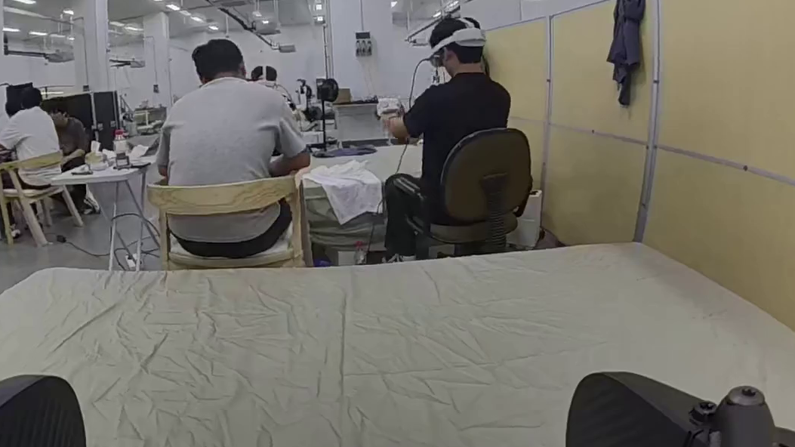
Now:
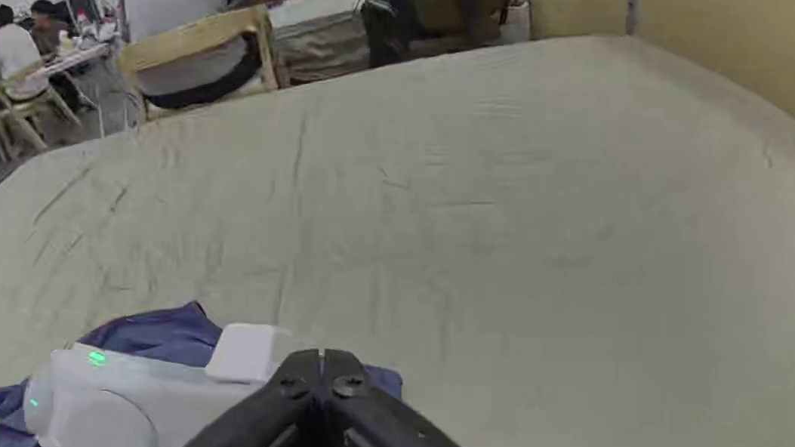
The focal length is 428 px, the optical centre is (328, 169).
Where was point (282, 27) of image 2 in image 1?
[309, 189]
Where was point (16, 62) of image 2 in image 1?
[34, 147]
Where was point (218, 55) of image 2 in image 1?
[254, 218]
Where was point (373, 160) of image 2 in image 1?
[416, 370]
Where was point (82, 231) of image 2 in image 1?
[111, 383]
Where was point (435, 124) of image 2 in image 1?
[471, 337]
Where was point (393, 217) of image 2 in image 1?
[440, 435]
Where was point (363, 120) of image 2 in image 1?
[402, 322]
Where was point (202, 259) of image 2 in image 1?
out of view
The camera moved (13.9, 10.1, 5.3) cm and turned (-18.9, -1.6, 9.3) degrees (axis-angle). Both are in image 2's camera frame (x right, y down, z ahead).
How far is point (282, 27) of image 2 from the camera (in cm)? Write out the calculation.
Same point in image 1: (309, 189)
Lens distortion: small
Corrected for the turn = (309, 189) rotated by (18.9, 1.6, -9.3) degrees = (312, 47)
Parallax in x = 312 - 282 = 30 px
Pixels from centre = 312 - 328 = -16 px
Depth = (focal length * move right - pixels from centre * move ahead) / parallax = (428 * 13.9 - (-16) * 5.3) / 30 = (5949.2 - (-84.8)) / 30 = 6034 / 30 = 201.1 cm
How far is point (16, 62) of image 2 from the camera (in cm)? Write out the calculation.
Same point in image 1: (34, 147)
Lens distortion: too large to triangulate
Depth ~ 268.3 cm
